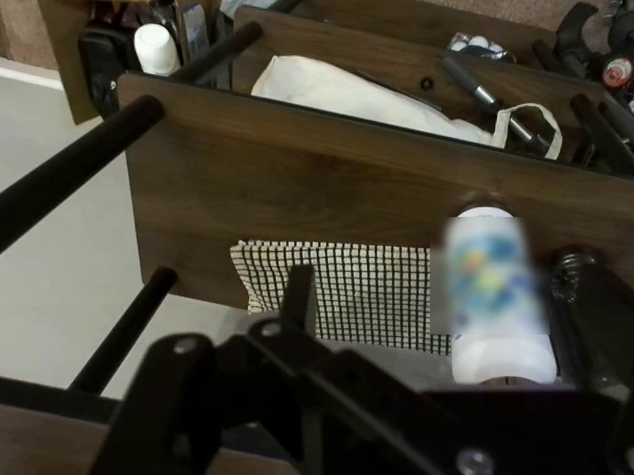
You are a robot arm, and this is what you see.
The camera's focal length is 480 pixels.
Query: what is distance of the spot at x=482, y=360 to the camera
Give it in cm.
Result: 34.1 centimetres
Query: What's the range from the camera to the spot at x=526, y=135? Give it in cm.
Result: 76.7 centimetres
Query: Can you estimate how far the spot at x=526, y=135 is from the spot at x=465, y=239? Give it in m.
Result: 0.402 metres
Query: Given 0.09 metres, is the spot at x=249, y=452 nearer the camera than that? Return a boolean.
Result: False
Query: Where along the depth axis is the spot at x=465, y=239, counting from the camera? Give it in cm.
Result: 46.0 centimetres
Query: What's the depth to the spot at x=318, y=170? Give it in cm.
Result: 51.2 centimetres
